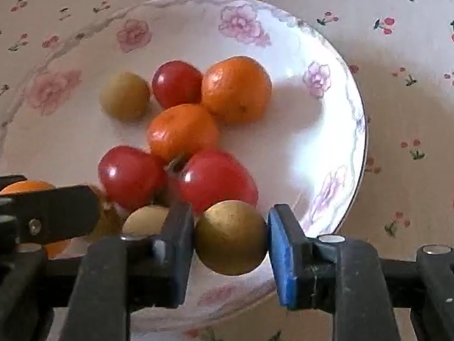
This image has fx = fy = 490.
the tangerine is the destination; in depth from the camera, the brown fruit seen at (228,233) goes farther
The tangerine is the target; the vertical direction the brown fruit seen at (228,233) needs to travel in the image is up.
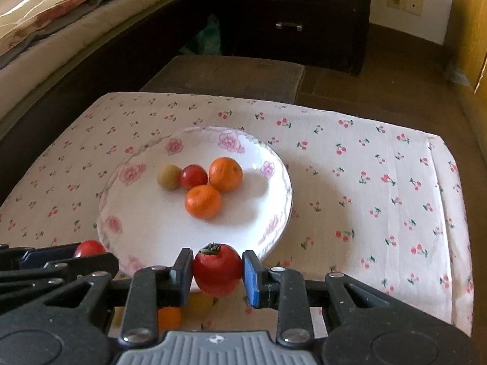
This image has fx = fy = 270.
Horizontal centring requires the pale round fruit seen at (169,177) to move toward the right.
